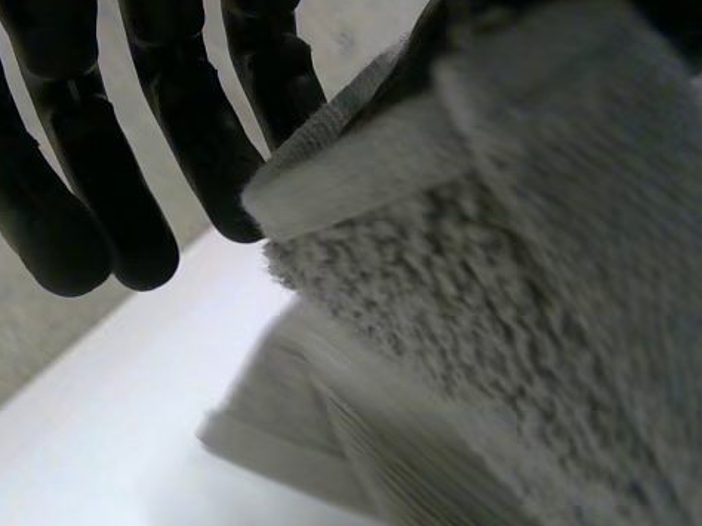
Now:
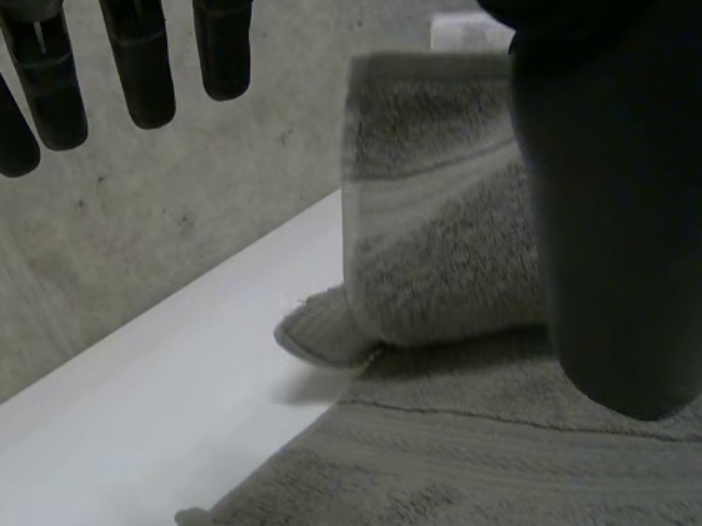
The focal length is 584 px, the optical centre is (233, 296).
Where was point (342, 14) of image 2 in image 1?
out of view
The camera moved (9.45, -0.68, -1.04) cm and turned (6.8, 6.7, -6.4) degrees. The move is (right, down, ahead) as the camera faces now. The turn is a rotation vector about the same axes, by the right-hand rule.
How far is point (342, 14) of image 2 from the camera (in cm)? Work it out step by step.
Same point in image 1: out of view, so can't triangulate
Depth by eye ≈ 84.1 cm
